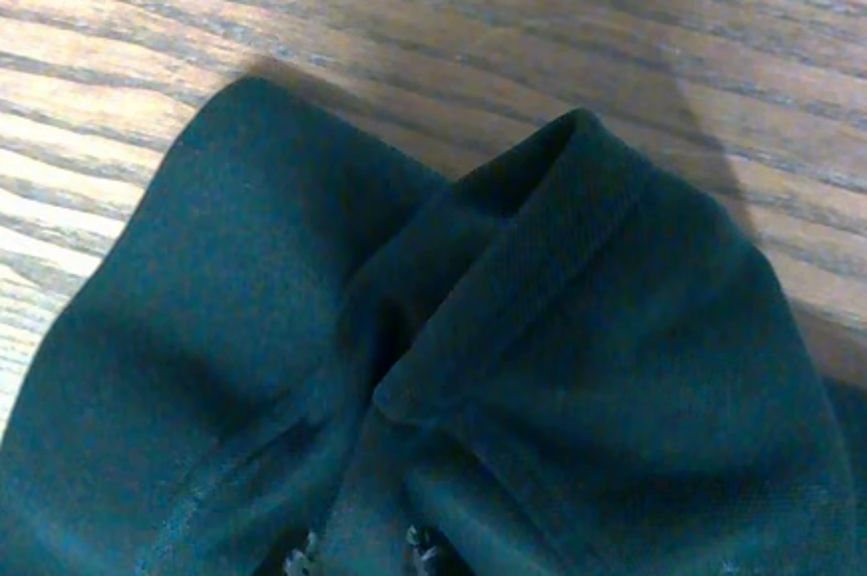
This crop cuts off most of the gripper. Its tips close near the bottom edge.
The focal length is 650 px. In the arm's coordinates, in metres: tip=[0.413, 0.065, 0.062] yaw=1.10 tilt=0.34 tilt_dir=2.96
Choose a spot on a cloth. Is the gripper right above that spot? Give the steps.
Cloth: pixel (372, 348)
Where the gripper would land: (380, 452)
Error right in the picture ~ -0.003 m
Error up in the picture ~ 0.023 m
Picture right, in the arm's axes = (cos(yaw), sin(yaw)) = (cos(1.10), sin(1.10)) = (0.454, 0.891)
Picture up, in the arm's axes = (-sin(yaw), cos(yaw)) = (-0.891, 0.454)
Move = error right * picture right + error up * picture up = -0.003 * (0.454, 0.891) + 0.023 * (-0.891, 0.454) = (-0.022, 0.008) m
New position = tip + move = (0.413, 0.065) + (-0.022, 0.008) = (0.391, 0.073) m
Distance to move = sqrt((-0.022)**2 + 0.008**2) = 0.023 m
Lined up (within 0.02 m)? 0.023 >= 0.02, so no
